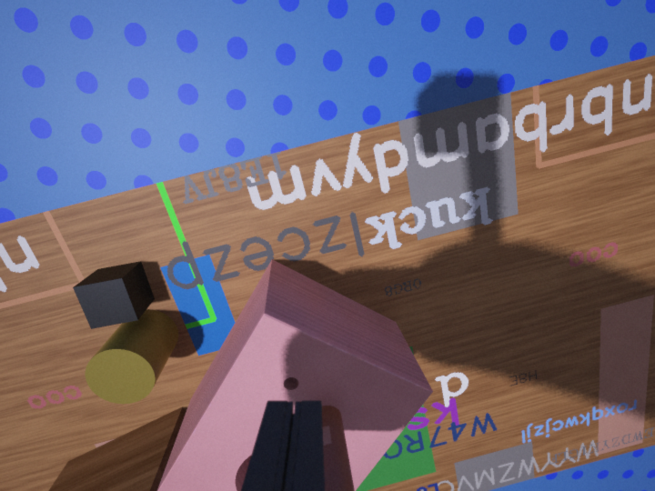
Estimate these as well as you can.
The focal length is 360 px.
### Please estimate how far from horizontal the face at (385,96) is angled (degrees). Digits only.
0

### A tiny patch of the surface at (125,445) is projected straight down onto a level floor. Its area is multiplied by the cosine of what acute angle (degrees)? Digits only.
90

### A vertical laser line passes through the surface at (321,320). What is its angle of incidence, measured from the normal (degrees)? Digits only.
90

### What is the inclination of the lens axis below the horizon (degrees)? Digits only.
71

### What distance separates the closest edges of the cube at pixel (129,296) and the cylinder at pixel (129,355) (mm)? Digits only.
4

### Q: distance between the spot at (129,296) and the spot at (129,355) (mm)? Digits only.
24

